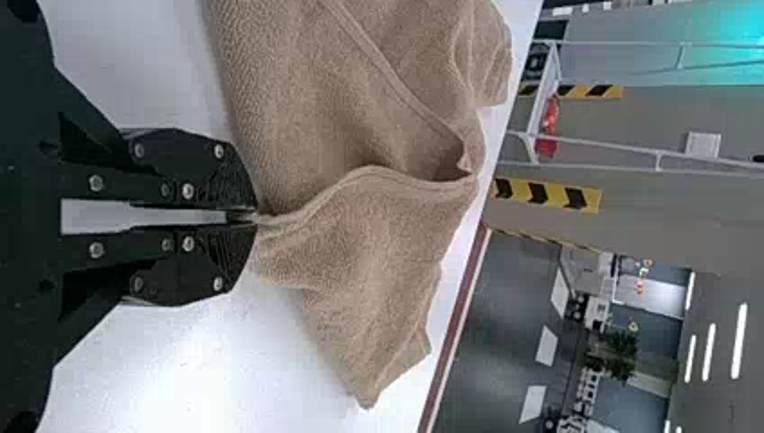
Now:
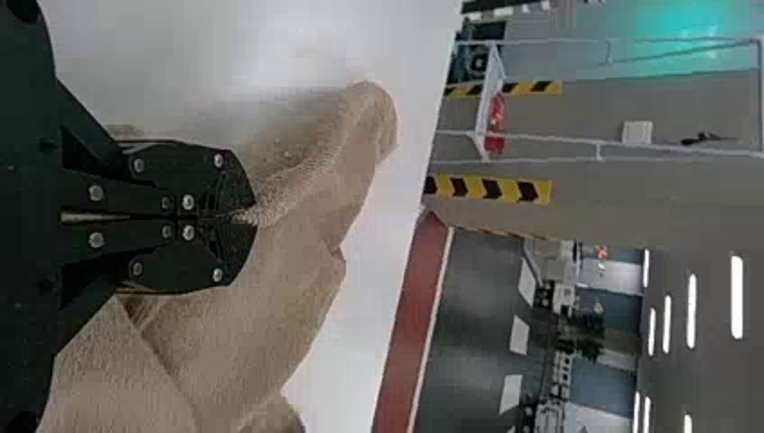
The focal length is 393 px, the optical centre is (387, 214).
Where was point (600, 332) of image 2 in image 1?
[633, 353]
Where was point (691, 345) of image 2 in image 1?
[733, 377]
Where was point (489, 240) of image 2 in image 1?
[525, 246]
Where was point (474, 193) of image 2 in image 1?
[519, 196]
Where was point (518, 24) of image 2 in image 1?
[577, 24]
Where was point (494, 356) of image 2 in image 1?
[518, 364]
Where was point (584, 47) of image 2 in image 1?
[652, 52]
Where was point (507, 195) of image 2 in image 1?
[553, 201]
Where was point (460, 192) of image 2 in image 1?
[504, 193]
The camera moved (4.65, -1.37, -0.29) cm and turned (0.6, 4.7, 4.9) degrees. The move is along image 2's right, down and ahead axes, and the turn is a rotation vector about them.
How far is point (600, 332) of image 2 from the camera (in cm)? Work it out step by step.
Match in image 1: (633, 353)
Lens distortion: small
With the camera's turn undone = (633, 353) rotated by (-0.6, -4.7, -4.9) degrees = (601, 332)
Shift in x = 601 - 600 = 1 px, too small to triangulate
Depth by eye ≈ 1207.9 cm
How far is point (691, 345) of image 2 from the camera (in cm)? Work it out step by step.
Match in image 1: (733, 377)
Lens distortion: small
With the camera's turn undone = (733, 377) rotated by (-0.6, -4.7, -4.9) degrees = (692, 344)
Shift in x = 692 - 691 = 1 px, too small to triangulate
Depth by eye ≈ 655.0 cm
